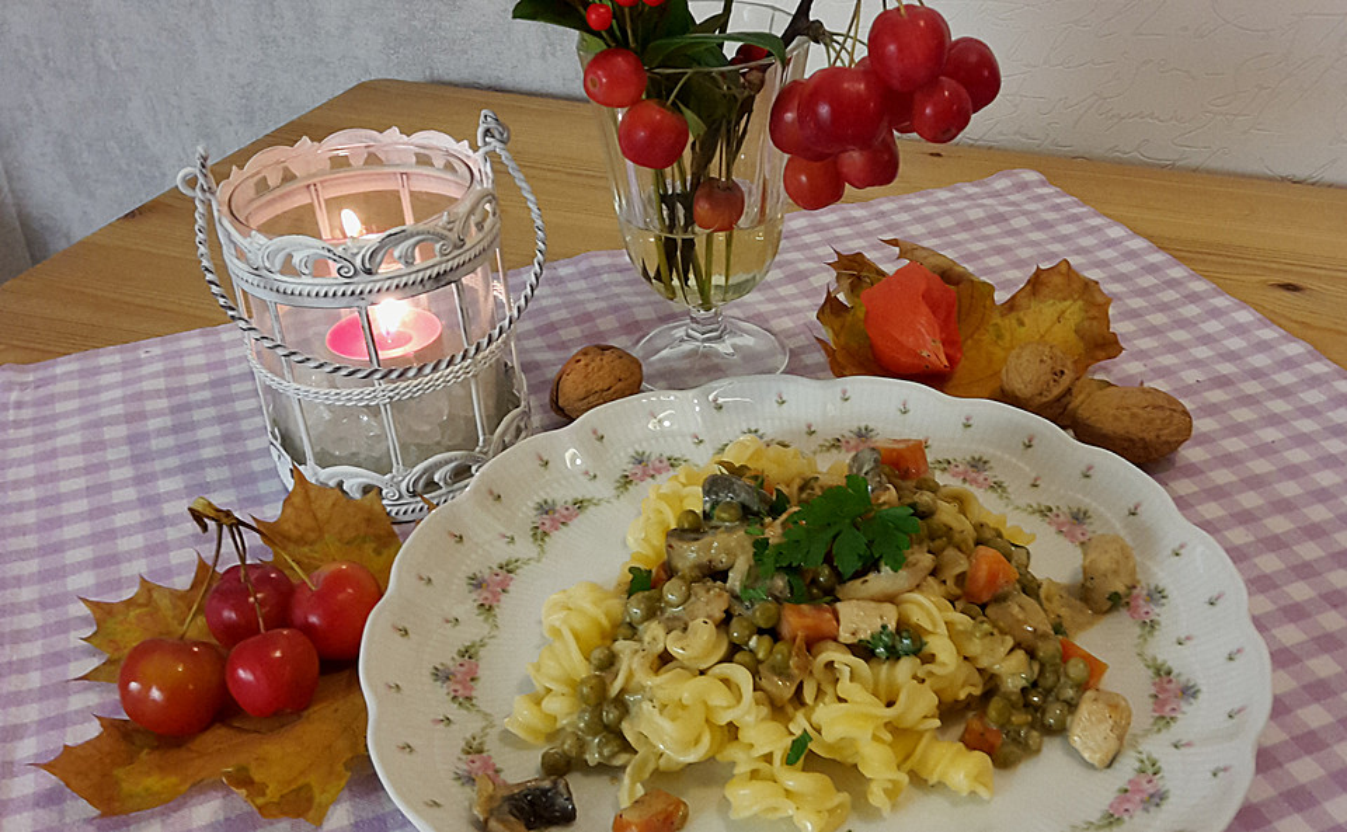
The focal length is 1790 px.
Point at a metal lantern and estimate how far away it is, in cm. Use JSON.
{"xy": [375, 305], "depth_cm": 56.9}
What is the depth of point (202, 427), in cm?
67.0
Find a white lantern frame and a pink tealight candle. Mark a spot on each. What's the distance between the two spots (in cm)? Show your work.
White lantern frame: at (361, 292), depth ≈ 56.0 cm
Pink tealight candle: at (387, 333), depth ≈ 58.8 cm
Gap in the image plane ≈ 1.2 cm
Depth gap = 58.8 − 56.0 = 2.8 cm
Straight-line distance = √(gap in the image plane² + depth gap²) = √(1.2² + 2.8²) = 3.0 cm
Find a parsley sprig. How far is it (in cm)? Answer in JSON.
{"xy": [839, 535], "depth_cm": 51.5}
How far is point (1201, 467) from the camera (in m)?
0.625
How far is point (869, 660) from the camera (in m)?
0.516
